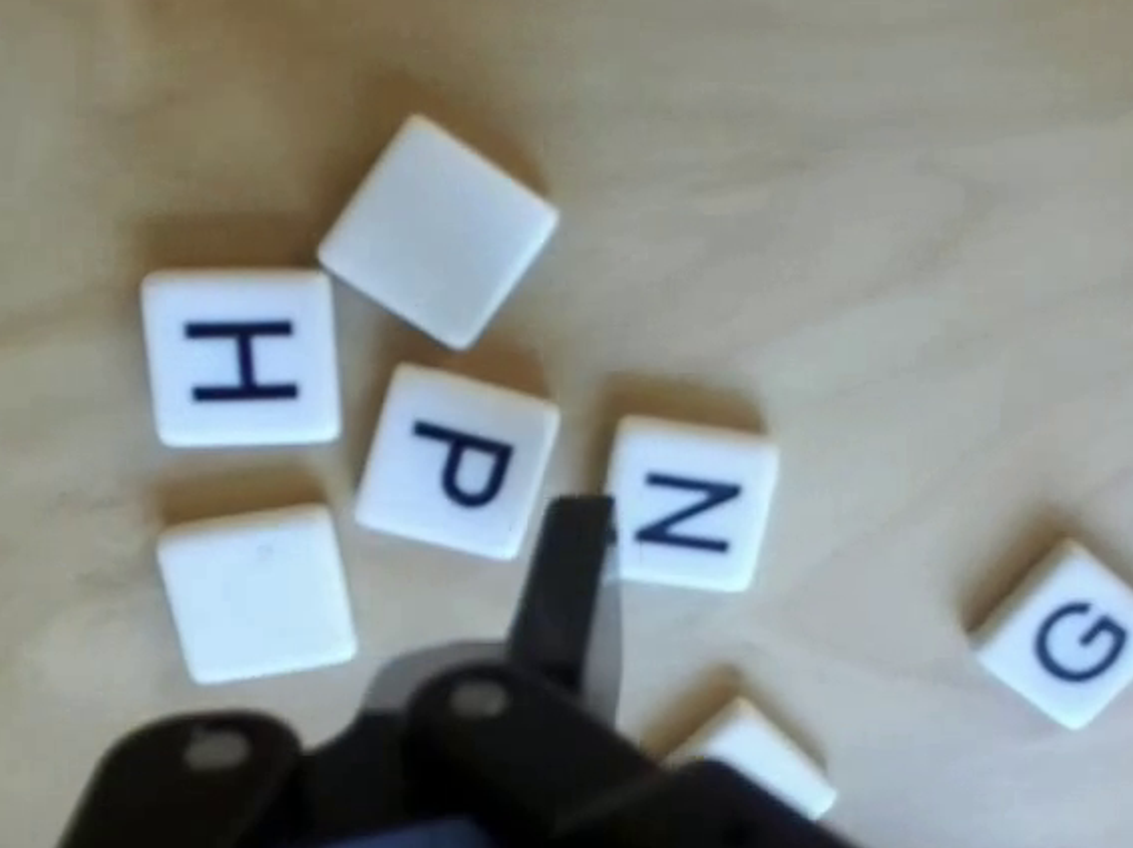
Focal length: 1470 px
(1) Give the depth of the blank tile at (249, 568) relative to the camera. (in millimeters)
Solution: approx. 164 millimeters
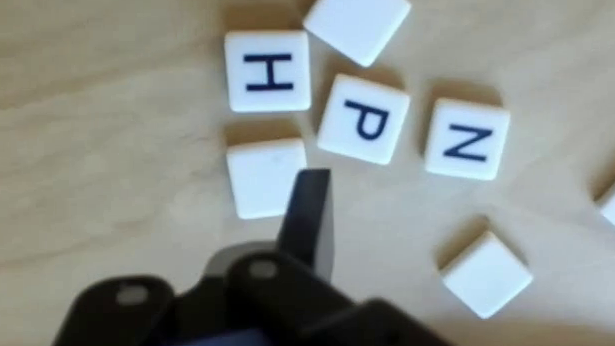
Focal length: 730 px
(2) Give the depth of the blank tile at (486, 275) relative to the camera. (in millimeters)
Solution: approx. 195 millimeters
